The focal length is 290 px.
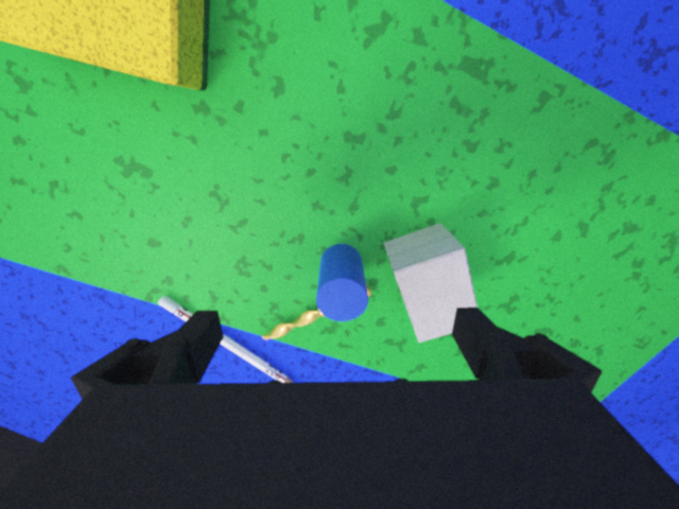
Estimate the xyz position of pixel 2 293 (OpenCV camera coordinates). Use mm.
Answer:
(-253, 29, 214)

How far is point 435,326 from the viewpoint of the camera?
17.6 cm

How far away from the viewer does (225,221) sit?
0.624 ft

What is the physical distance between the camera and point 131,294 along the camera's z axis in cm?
21.5

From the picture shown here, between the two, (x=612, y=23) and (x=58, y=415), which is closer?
(x=612, y=23)

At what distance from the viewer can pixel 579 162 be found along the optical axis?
0.18 m

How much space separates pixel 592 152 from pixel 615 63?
0.150 ft

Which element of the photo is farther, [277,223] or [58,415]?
[58,415]

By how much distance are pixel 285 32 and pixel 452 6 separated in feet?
0.28

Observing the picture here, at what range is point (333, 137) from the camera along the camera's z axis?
0.17m

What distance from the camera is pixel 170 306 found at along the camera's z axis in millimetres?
211

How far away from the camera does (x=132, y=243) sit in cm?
19.7

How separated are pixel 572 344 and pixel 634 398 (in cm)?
10.9

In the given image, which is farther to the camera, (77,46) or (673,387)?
(673,387)

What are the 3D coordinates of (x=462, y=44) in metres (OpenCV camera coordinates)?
(0.064, -0.110, 0.149)

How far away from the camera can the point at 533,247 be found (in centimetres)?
20.0

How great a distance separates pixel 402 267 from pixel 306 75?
0.385 feet
